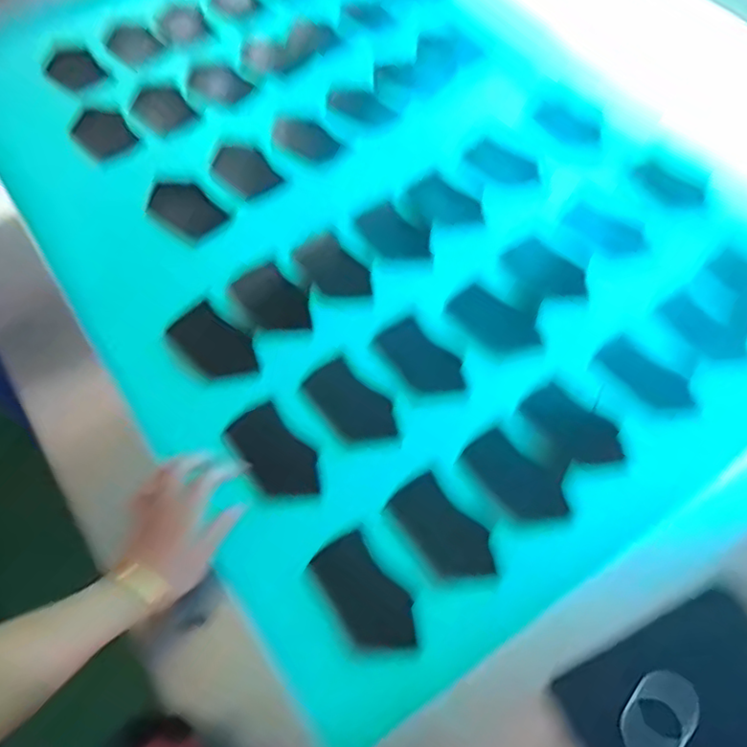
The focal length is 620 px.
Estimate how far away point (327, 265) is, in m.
0.79
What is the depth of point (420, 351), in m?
0.72
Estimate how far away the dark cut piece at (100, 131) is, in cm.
91.6
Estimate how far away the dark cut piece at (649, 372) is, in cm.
71.0
